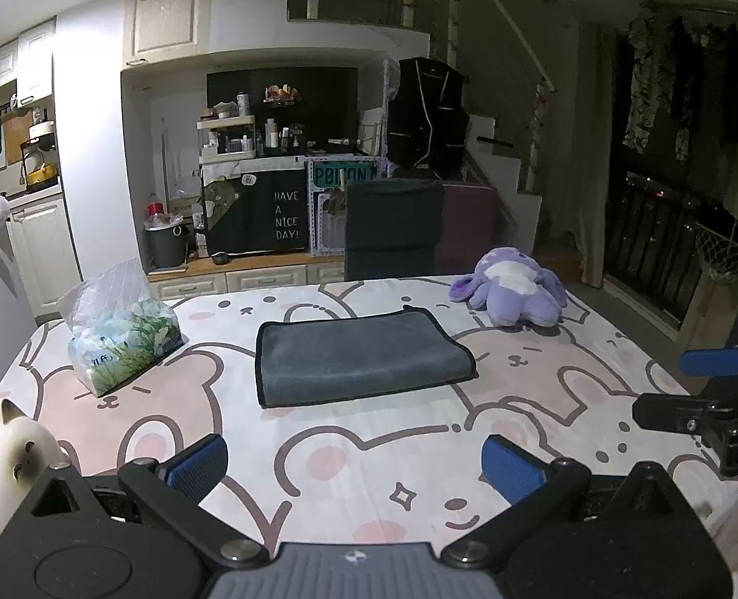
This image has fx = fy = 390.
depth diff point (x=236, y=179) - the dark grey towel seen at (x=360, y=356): 149.8 cm
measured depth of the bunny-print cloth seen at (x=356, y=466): 38.7 cm
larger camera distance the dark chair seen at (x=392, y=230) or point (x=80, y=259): point (x=80, y=259)
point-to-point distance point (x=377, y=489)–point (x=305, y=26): 211.0 cm
